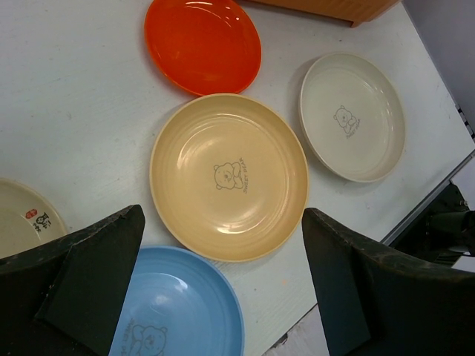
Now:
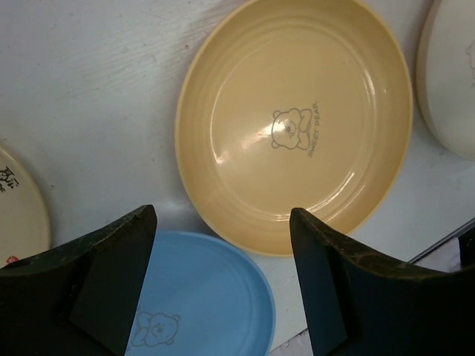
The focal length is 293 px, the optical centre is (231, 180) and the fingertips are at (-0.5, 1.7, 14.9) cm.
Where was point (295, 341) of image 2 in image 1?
[271, 353]
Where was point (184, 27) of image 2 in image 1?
[151, 125]
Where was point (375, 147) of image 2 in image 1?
[289, 183]
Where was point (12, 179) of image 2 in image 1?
[47, 221]
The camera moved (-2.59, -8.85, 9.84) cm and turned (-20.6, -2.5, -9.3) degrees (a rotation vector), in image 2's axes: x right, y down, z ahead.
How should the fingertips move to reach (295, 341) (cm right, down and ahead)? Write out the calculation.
In image 1: (271, 353)
Lens distortion: small
With the camera's turn undone = (271, 353) rotated by (20.6, 2.5, 9.3) degrees = (261, 237)
Disparity in y = 237 - 341 = -104 px
Pixels from centre = 237 - 180 = 57 px
Depth = (focal length * move down - pixels from centre * move ahead) / disparity = (293 * (-8.85) - 57 * 9.84) / (-104) = (-2593.05 - 560.88) / (-104) = -3153.93 / (-104) = 30.3 cm
Right of the camera: about 6.7 cm
Down from the camera: about 16.9 cm
Offset = (right, down, depth) - fingertips = (6.7, 16.9, 30.3) - (-0.5, 1.7, 14.9) = (7.2, 15.2, 15.4) cm
Would closing now pinch that exact spot? no
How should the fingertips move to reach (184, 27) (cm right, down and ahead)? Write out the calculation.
In image 1: (151, 125)
Lens distortion: small
With the camera's turn undone = (151, 125) rotated by (20.6, 2.5, 9.3) degrees = (174, -10)
Disparity in y = -10 - 27 = -37 px
Pixels from centre = -10 - 180 = -190 px
Depth = (focal length * move down - pixels from centre * move ahead) / disparity = (293 * (-8.85) - (-190) * 9.84) / (-37) = (-2593.05 - (-1869.6)) / (-37) = -723.45 / (-37) = 19.6 cm
Right of the camera = (x - centre x) * depth / focal length = (184 - 231) * 19.6 / 293 = -3.1 cm
Down from the camera = (y - centre y) * depth / focal length = (27 - 180) * 19.6 / 293 = -10.2 cm
Offset = (right, down, depth) - fingertips = (-3.1, -10.2, 19.6) - (-0.5, 1.7, 14.9) = (-2.6, -11.9, 4.7) cm
Would closing now pinch that exact spot? no
